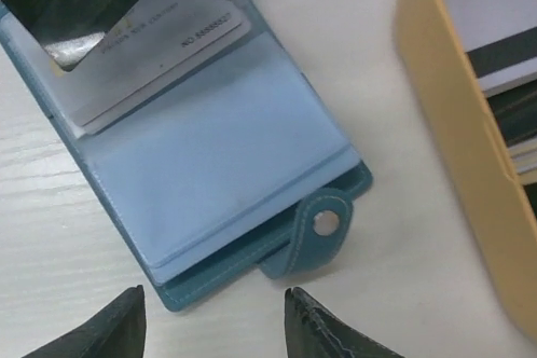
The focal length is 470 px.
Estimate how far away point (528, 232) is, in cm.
15.9
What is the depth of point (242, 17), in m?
0.199
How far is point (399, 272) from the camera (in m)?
0.198
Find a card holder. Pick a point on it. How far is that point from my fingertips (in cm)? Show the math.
Where the fingertips would meet: pixel (213, 295), depth ≈ 15.0 cm
Card holder: pixel (225, 171), depth ≈ 19.1 cm
Forward = object depth - fingertip depth = 19.1 - 15.0 = 4.1 cm
Right of the fingertips ≈ 0.5 cm
Down from the fingertips ≈ -4.6 cm
Straight-line distance = √(forward² + right² + down²) = √(4.1² + 0.5² + (-4.6)²) = 6.2 cm
